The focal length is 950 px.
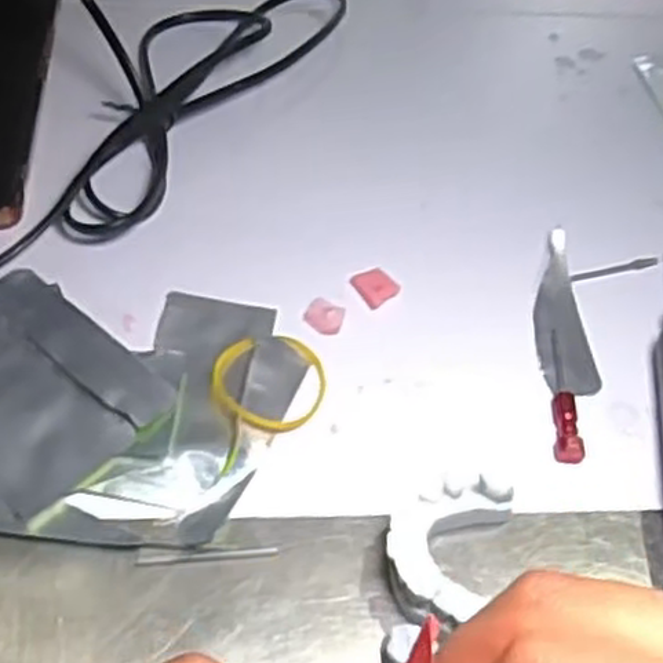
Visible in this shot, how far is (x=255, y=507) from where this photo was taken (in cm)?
31.2

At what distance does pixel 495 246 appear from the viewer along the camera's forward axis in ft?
1.301

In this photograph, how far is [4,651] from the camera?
276 mm

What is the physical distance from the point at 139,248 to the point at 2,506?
0.120 m

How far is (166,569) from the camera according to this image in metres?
0.295

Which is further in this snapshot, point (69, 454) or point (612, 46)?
point (612, 46)

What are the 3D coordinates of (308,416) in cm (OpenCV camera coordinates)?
(-0.8, 3.0, 33.6)

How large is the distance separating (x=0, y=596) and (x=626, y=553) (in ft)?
0.644

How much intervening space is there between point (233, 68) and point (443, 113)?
0.102 m

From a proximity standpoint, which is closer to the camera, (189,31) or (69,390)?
(69,390)

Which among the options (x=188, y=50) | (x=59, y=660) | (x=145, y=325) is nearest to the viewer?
(x=59, y=660)

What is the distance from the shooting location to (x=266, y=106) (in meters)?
0.440

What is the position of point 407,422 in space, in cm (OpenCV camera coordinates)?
(2.7, 3.2, 34.0)

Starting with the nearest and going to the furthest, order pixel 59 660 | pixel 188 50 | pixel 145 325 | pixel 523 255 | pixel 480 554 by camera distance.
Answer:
pixel 59 660
pixel 480 554
pixel 145 325
pixel 523 255
pixel 188 50

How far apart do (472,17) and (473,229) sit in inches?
6.37

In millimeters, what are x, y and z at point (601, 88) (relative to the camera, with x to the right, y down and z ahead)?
(135, -121, 475)

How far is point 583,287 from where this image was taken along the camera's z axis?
1.265 ft

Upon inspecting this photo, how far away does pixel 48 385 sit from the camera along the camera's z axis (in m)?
0.327

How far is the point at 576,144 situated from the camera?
0.443m

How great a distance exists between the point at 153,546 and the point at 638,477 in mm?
166

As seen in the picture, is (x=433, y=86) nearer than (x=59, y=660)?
No

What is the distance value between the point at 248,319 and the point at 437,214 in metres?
0.103

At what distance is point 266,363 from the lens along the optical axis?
34.6 cm
